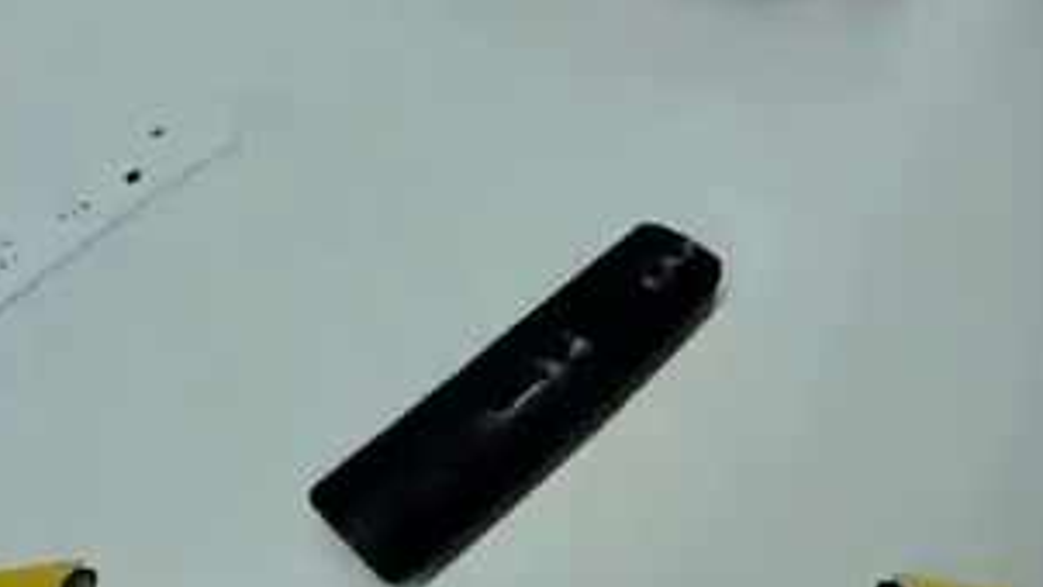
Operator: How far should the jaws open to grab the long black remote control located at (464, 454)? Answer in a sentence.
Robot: I'd say 3.9 cm.
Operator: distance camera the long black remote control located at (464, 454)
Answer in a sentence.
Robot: It's roughly 19.4 cm from the lens.
